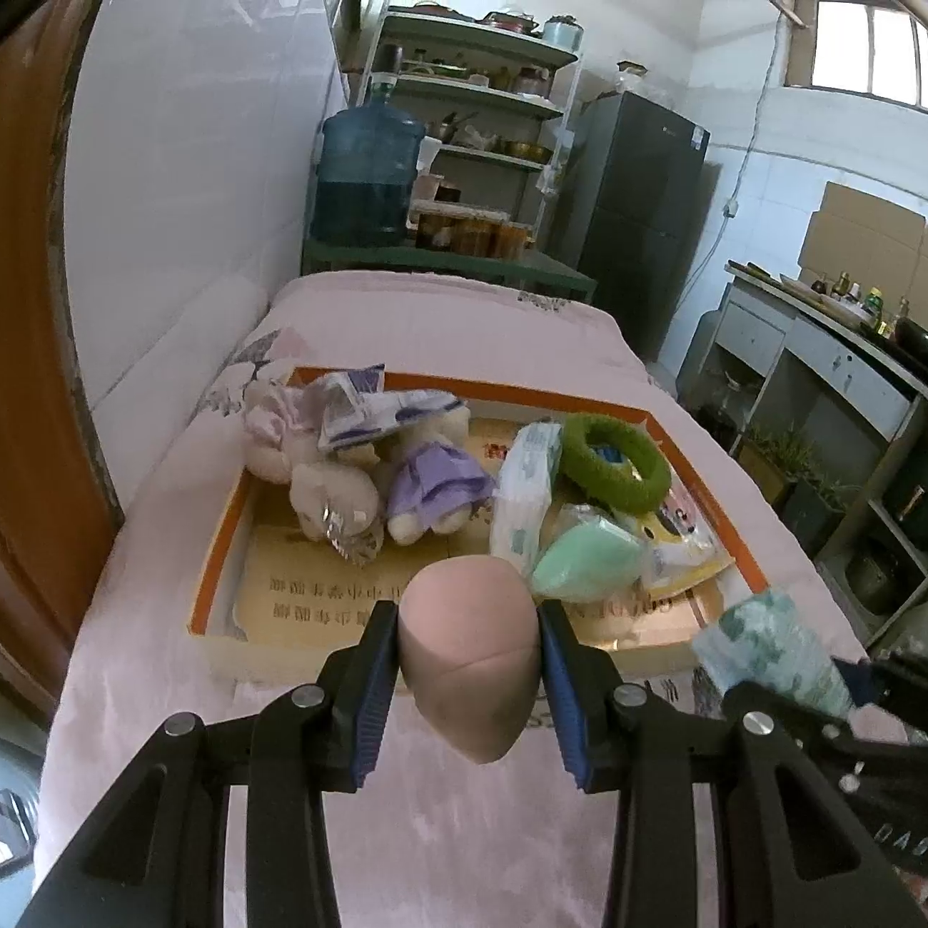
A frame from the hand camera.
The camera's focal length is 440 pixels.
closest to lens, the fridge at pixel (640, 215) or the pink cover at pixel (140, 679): pink cover
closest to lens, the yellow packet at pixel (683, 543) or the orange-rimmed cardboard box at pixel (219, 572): orange-rimmed cardboard box
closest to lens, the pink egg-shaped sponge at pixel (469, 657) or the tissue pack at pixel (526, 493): pink egg-shaped sponge
